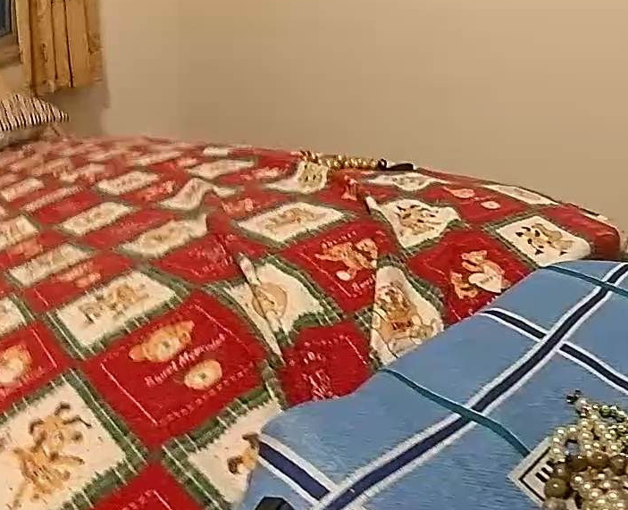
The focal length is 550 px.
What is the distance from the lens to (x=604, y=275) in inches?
12.10

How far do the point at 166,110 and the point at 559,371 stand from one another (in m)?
2.18

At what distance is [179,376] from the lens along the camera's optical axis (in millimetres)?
279

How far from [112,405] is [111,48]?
2.07m

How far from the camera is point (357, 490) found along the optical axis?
0.562ft

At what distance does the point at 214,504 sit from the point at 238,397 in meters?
0.07

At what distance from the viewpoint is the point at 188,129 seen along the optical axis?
2260 millimetres

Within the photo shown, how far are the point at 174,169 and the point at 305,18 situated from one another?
116.0 centimetres

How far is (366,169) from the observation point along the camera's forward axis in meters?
0.66

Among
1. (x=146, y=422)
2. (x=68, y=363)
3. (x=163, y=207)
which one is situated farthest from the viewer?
(x=163, y=207)

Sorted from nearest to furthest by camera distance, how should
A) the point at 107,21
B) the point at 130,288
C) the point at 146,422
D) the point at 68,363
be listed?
the point at 146,422
the point at 68,363
the point at 130,288
the point at 107,21

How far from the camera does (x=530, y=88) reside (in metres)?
1.30

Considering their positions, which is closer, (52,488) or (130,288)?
(52,488)

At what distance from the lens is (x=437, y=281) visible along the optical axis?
351 mm

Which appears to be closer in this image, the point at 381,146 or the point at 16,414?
the point at 16,414

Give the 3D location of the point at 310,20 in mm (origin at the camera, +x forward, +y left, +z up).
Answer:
(1691, 53, 765)

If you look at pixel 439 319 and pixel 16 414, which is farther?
pixel 439 319

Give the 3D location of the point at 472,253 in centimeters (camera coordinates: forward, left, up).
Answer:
(39.4, -11.5, 0.2)

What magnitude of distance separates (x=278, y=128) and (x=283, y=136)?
3.7cm

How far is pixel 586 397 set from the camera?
22.5 centimetres

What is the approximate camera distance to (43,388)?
27.8 centimetres

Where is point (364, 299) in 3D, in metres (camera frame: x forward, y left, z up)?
(0.337, -0.031, -0.028)

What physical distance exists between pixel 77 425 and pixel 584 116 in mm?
1316
